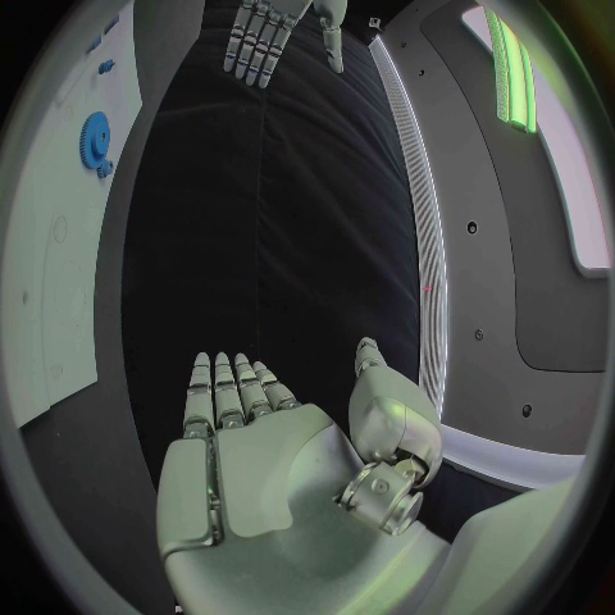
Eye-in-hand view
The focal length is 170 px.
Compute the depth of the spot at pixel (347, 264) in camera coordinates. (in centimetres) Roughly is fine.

80 centimetres

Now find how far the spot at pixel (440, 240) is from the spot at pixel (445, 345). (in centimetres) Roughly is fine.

69 centimetres

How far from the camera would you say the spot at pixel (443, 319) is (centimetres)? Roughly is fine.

111 centimetres

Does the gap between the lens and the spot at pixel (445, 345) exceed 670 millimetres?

yep

